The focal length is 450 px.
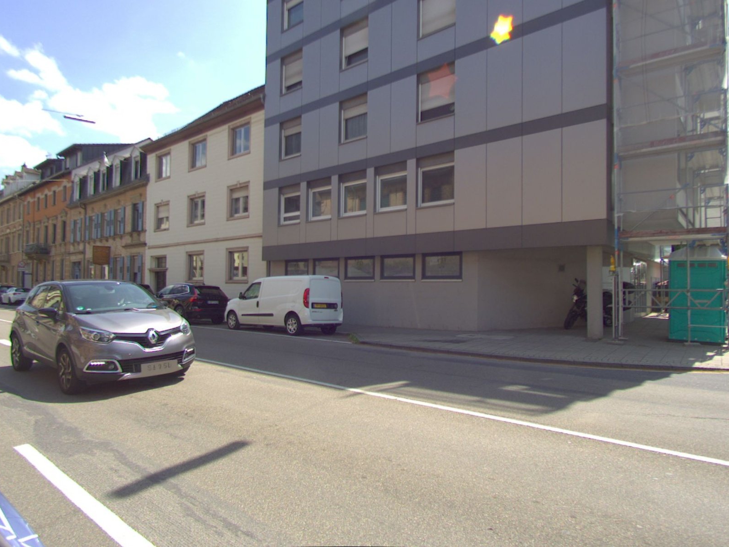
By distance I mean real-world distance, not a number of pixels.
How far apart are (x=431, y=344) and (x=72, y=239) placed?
3688 centimetres

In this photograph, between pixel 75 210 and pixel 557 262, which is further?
pixel 75 210

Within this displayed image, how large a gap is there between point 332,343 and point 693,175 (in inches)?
415

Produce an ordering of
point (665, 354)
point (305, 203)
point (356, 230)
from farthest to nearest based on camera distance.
point (305, 203), point (356, 230), point (665, 354)

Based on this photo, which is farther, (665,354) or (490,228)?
(490,228)

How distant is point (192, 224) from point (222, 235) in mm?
3546

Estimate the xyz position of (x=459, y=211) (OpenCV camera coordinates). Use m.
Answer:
(2.87, -1.84, 13.90)

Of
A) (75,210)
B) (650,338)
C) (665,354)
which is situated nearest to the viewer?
(665,354)

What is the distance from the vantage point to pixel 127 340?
6201mm

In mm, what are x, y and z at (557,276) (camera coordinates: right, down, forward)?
(6036, 84, 14428)

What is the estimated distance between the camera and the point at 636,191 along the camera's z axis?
11.0 meters

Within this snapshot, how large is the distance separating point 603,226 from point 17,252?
56152 mm

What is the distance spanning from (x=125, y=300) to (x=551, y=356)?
8254 millimetres

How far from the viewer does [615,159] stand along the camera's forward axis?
38.8 ft

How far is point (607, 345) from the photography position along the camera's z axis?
1068 cm

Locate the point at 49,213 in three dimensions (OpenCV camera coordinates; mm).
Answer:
(-29284, -5387, 41425)

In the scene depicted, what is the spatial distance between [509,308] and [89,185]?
1340 inches

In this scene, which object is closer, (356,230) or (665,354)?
(665,354)

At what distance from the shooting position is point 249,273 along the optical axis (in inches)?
834

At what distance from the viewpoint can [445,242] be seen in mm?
14157

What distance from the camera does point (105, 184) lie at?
107ft

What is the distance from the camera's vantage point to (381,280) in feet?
53.5

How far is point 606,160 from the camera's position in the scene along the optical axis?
11468 millimetres
